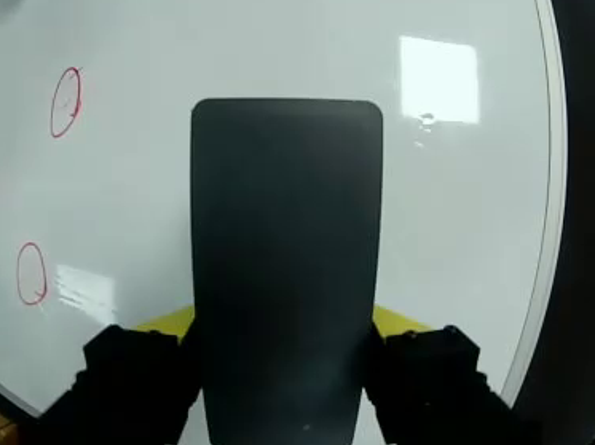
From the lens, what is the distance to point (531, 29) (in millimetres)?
164

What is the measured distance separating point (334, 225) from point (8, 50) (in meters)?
0.32

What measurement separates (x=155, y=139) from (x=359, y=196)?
0.15 m

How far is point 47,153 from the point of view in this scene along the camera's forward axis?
0.19 metres

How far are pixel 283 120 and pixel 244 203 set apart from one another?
23mm

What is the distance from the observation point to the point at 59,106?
0.610 ft

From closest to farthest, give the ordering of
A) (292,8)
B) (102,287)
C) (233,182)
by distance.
(233,182) → (292,8) → (102,287)

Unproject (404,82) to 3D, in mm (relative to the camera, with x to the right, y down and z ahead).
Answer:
(62, -78, 173)

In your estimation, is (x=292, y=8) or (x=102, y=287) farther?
(x=102, y=287)

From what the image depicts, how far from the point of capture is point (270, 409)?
0.305 ft

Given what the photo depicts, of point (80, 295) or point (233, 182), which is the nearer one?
point (233, 182)

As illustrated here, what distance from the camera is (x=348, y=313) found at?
89 mm

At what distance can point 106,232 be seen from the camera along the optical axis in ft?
0.62

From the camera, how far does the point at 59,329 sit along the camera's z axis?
7.83 inches

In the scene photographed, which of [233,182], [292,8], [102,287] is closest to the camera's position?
[233,182]

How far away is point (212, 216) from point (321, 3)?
0.529 feet

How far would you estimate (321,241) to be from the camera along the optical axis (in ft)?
0.28

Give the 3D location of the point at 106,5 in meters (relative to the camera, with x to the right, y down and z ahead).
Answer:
(-0.140, -0.156, 0.178)

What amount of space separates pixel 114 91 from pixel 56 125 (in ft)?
0.18

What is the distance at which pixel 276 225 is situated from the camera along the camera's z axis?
84mm

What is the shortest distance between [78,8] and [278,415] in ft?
0.95

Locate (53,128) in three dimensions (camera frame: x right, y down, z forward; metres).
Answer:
(-0.175, -0.063, 0.187)

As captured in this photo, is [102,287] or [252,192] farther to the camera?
[102,287]
